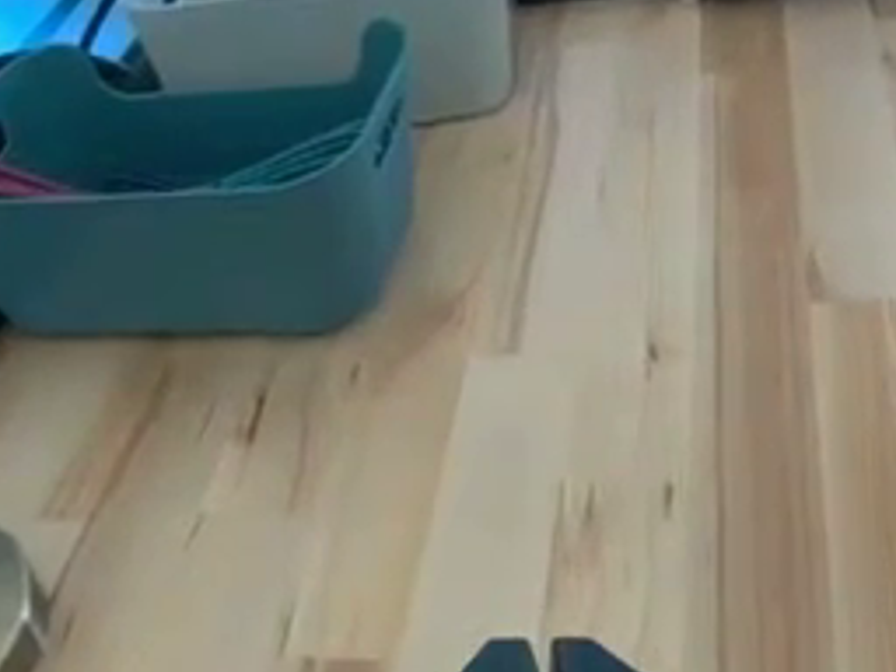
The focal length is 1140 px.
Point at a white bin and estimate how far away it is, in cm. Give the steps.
Location: (260, 29)
Opposite edges: (134, 22), (509, 8)
Apparent span = sqrt((509 - 134)^2 + (22 - 8)^2) = 375 px
Real span ≈ 18.3 cm
Distance = focal length * real span / apparent span = 1140 * 18.3 / 375 = 55.6 cm
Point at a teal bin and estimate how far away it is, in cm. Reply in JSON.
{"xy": [173, 250], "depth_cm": 45.5}
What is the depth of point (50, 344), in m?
0.52
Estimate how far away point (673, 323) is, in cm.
45.4
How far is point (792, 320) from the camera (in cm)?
44.3
